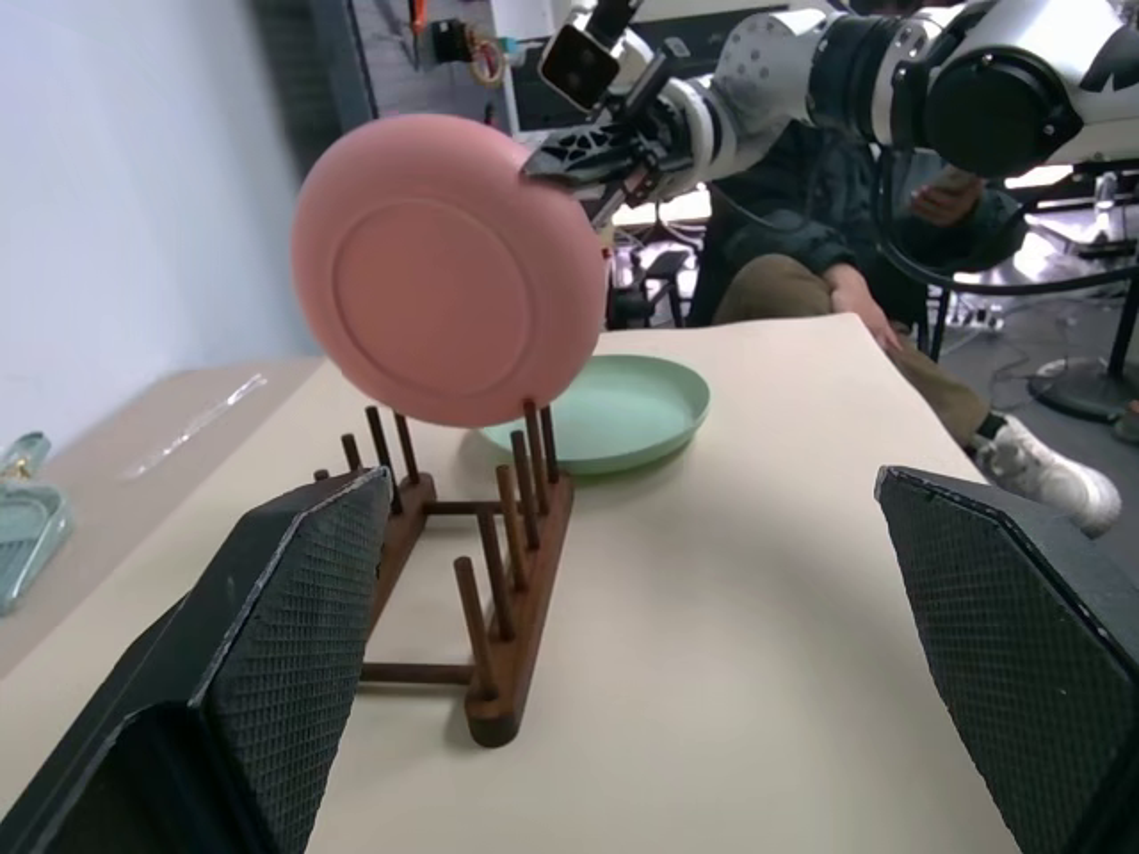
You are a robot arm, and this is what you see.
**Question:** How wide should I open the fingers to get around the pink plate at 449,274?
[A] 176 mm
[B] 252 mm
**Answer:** [A]

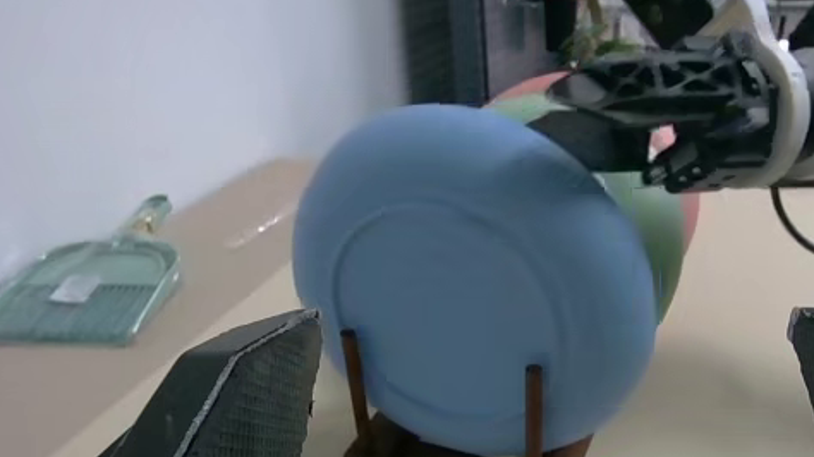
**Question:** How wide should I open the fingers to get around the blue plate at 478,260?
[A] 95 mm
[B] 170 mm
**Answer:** [B]

